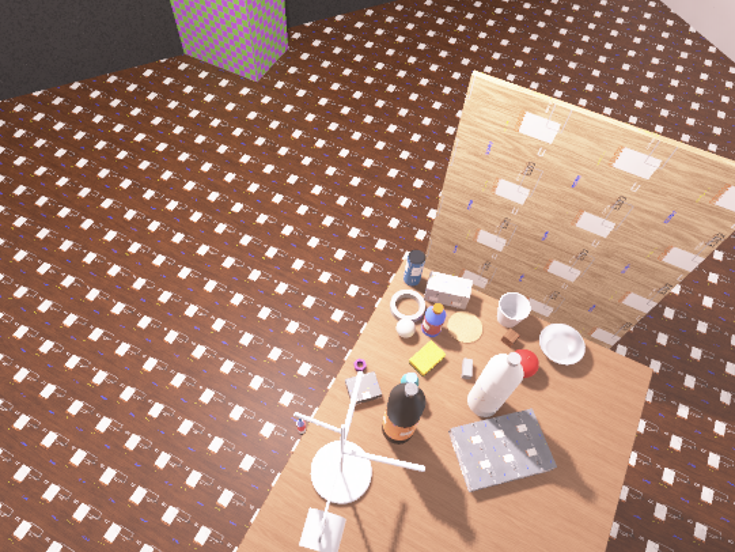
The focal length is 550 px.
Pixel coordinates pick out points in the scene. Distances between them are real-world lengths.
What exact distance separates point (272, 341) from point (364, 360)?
1114 millimetres

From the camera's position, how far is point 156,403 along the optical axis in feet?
7.893

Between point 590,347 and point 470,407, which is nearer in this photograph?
point 470,407

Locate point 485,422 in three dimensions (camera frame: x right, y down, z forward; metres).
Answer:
(0.318, 0.393, 1.480)

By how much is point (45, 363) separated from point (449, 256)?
189.4 centimetres

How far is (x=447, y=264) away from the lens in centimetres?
230.3

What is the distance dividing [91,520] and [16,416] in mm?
596

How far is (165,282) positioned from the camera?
107.46 inches

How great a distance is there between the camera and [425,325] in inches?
63.09

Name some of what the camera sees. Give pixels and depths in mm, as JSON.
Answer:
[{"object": "bowl", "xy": [561, 344], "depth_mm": 1645}, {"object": "cup", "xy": [512, 309], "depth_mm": 1692}, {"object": "box", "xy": [367, 388], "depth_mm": 1517}]

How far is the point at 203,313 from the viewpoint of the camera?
2649mm

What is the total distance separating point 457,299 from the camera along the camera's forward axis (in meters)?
1.657

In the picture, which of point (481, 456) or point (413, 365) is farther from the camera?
point (413, 365)

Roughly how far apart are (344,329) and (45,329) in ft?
4.686

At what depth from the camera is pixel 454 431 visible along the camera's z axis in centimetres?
146.2

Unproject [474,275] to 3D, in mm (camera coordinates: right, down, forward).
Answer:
(441, -2, 2273)

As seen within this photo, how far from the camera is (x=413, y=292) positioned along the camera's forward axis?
1688mm
